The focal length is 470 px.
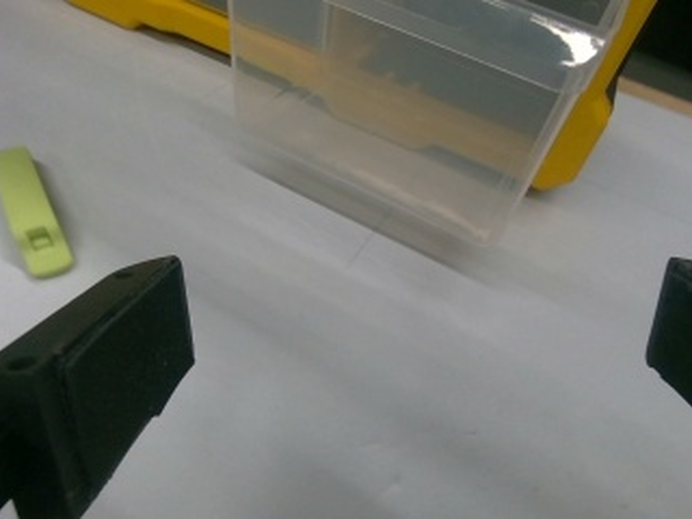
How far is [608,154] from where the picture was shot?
274 mm

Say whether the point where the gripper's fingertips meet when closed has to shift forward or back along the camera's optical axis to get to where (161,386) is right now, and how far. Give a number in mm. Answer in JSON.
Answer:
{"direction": "back", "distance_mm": 31}

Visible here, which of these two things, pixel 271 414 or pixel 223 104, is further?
pixel 223 104

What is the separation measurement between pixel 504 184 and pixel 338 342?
0.075 metres

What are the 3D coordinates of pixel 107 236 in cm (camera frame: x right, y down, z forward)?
(-8.7, -0.8, 17.8)

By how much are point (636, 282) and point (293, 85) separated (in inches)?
6.63

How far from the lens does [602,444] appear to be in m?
0.147

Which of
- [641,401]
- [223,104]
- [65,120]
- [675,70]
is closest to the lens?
[641,401]

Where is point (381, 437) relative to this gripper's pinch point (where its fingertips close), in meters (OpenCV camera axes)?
(-0.006, 0.045, 0.028)

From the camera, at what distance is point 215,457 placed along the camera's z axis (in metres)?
0.130

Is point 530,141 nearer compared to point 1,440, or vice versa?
point 1,440

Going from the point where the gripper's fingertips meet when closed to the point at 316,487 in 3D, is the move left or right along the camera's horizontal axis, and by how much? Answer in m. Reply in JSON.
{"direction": "left", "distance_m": 0.025}

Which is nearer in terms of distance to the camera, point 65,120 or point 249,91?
point 249,91

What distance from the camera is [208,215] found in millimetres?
193

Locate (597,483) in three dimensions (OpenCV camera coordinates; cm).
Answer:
(7.7, 6.9, 13.8)

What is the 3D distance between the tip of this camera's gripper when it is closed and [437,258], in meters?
0.086

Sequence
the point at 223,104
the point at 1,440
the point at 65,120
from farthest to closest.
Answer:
the point at 223,104 → the point at 65,120 → the point at 1,440

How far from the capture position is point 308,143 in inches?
6.98

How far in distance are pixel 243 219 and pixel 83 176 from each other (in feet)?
0.221

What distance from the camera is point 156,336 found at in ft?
0.261

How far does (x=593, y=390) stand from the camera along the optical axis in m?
0.160

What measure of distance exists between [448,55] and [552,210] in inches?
5.16

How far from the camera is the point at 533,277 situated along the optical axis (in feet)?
0.635

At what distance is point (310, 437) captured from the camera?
13.7 centimetres

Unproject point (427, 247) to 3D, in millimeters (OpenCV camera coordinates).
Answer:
(35, -5, 198)

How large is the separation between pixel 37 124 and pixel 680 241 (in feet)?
1.016
